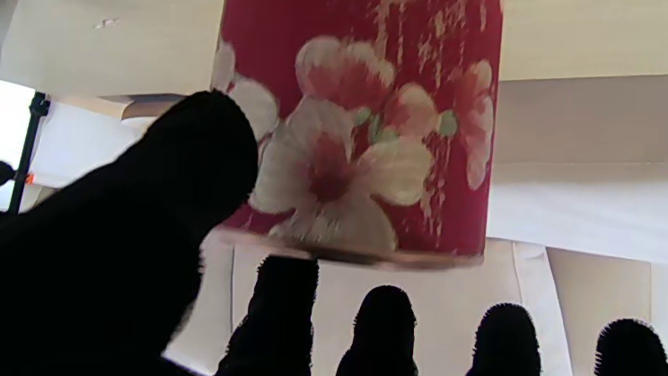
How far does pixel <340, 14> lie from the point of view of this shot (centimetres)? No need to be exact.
13
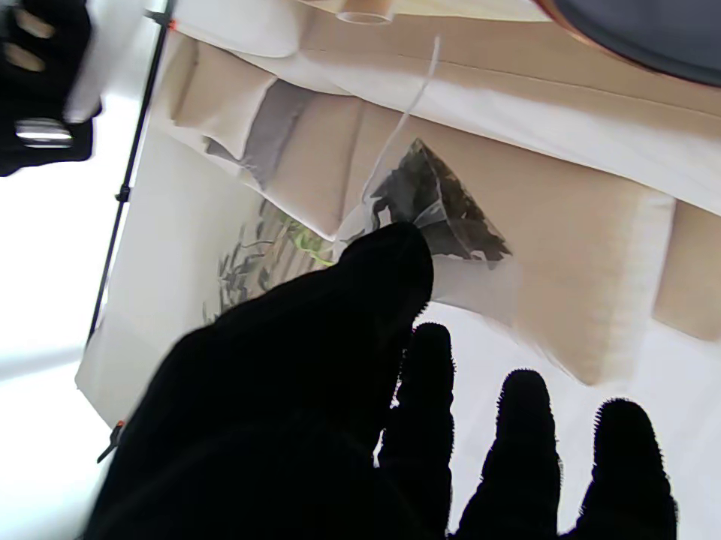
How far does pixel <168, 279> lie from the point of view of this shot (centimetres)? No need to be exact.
85
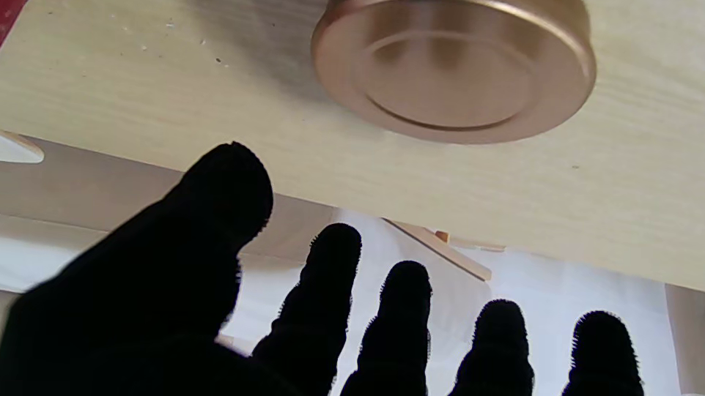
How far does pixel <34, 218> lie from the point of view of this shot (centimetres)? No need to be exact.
46
